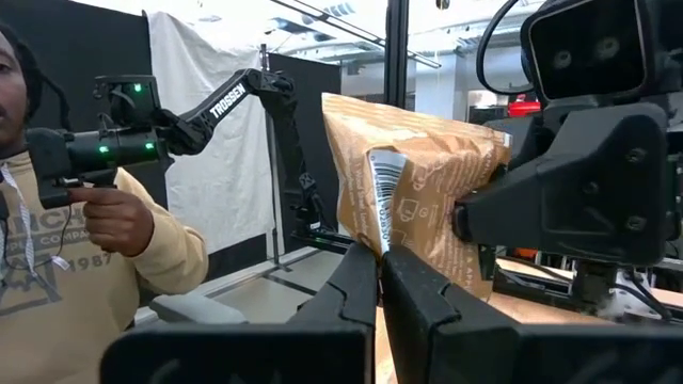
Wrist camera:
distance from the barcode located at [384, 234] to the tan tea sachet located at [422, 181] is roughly 0.8in
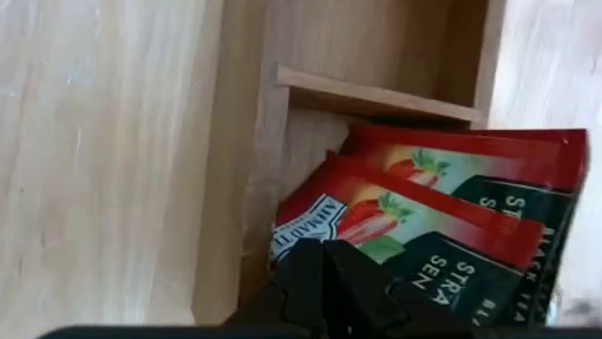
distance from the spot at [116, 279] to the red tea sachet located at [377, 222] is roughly 3.5in
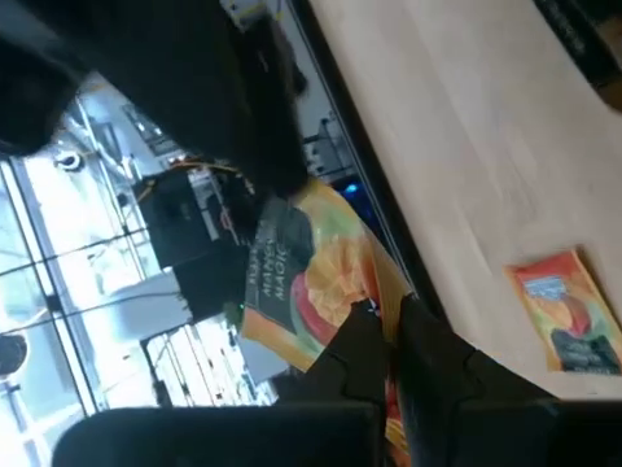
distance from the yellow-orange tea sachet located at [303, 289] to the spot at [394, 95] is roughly 10.9in
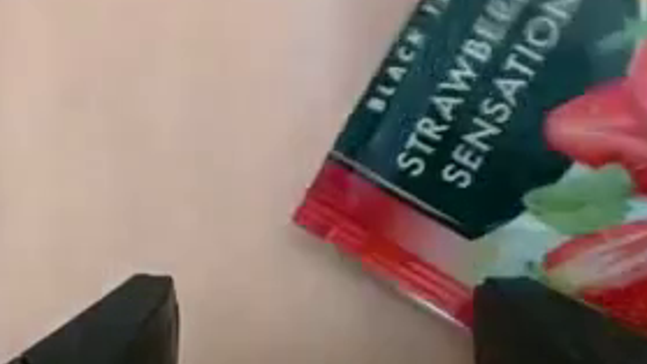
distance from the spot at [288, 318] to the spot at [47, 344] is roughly 1.9in
